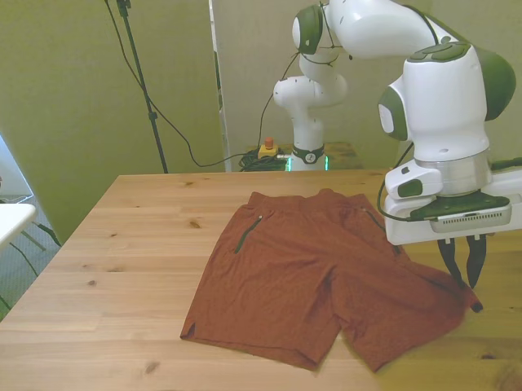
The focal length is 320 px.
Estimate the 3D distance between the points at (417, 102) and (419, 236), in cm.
19.1
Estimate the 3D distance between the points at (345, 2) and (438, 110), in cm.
34.8
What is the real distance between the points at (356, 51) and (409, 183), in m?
0.32
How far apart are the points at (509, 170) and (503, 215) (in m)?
0.06
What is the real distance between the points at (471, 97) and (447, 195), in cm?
12.5
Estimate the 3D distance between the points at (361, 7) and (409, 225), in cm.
39.5
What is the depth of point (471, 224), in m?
0.44
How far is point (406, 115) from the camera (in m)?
0.43
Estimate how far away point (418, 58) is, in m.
0.38
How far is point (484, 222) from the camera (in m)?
0.43
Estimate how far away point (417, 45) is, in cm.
56.2
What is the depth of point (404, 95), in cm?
42.5
